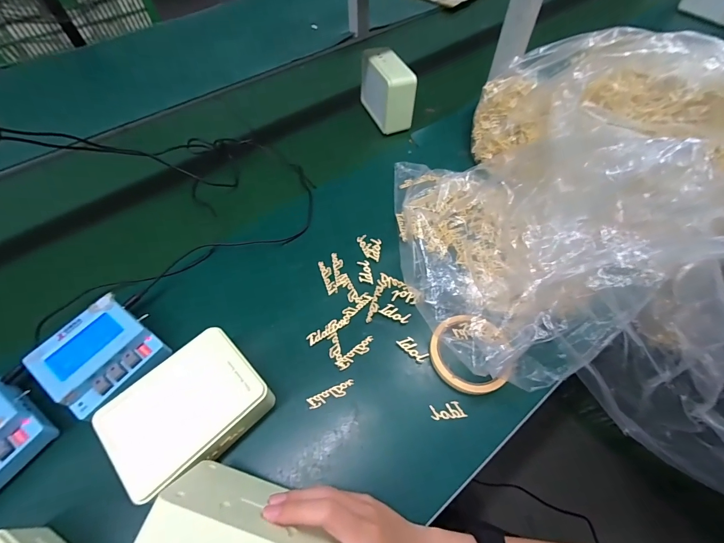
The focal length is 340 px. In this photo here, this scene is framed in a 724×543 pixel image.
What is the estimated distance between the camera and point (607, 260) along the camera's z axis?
1.037ft

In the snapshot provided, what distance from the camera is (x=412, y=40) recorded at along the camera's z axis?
911 mm

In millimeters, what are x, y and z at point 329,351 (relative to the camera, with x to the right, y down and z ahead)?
(-39, 97, 412)

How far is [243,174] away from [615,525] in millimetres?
1535

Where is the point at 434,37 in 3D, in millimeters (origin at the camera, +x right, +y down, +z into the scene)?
(200, -645, 932)

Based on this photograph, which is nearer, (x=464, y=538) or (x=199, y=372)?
(x=464, y=538)

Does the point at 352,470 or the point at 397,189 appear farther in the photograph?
the point at 397,189

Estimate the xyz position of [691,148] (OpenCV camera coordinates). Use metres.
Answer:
(0.257, -0.096, 0.264)

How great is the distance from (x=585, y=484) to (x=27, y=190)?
1750 mm

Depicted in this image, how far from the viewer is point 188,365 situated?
1.151 ft

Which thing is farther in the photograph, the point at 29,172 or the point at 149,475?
the point at 29,172

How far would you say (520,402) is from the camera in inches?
14.59

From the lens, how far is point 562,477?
120.6 cm

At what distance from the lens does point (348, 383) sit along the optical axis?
39.2cm

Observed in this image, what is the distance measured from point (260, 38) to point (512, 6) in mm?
682

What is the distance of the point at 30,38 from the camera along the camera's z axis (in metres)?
1.30

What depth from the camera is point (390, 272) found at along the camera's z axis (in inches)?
18.53

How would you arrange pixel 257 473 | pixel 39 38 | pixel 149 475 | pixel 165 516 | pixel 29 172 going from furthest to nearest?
pixel 39 38
pixel 29 172
pixel 257 473
pixel 149 475
pixel 165 516

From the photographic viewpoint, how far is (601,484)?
44.94 inches

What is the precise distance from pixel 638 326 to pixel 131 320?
591 mm

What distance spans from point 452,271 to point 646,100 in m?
0.46

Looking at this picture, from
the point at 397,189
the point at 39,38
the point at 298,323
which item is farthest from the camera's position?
the point at 39,38

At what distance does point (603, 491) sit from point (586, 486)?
0.05m
